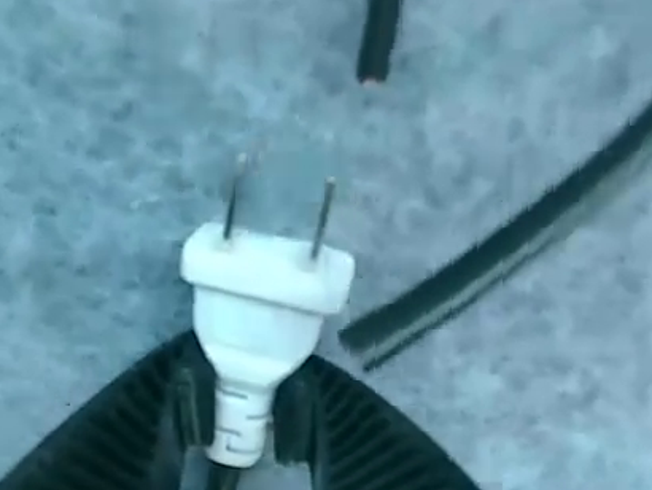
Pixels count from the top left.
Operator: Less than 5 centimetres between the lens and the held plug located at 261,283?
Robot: no
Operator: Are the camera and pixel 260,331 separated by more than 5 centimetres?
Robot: yes
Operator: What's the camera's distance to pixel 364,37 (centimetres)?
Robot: about 9.2 centimetres
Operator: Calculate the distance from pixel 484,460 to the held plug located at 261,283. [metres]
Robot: about 0.050 metres
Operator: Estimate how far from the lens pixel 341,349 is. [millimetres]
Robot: about 109 millimetres
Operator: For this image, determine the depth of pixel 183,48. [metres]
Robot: about 0.092 metres
